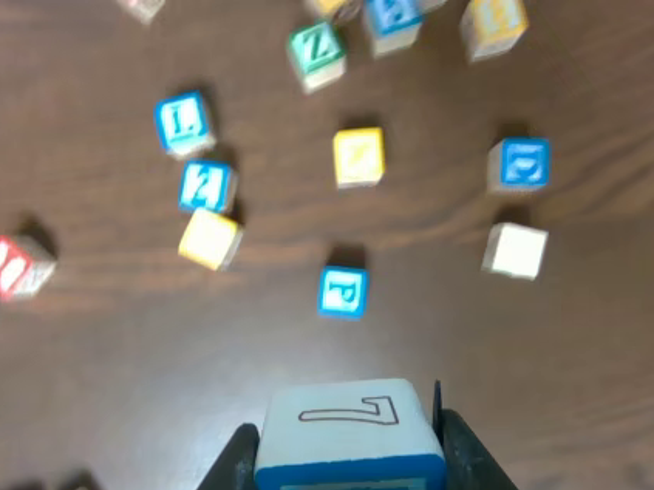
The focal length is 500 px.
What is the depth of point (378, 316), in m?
0.364
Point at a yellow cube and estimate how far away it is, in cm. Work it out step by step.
Location: (361, 167)
Opposite edges: (357, 129), (361, 184)
Apparent span = sqrt((361 - 357)^2 + (184 - 129)^2) = 55 px
Real span ≈ 3.6 cm
Depth = focal length * real span / apparent span = 500 * 3.6 / 55 = 32.7 cm
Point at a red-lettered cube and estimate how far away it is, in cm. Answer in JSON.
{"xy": [17, 265], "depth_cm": 33.3}
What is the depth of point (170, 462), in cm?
36.8
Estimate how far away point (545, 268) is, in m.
0.361
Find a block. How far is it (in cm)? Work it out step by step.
Location: (350, 461)
Opposite edges: (255, 467), (446, 467)
Apparent span = 446 - 255 = 191 px
Real span ≈ 2.8 cm
Depth = focal length * real span / apparent span = 500 * 2.8 / 191 = 7.3 cm
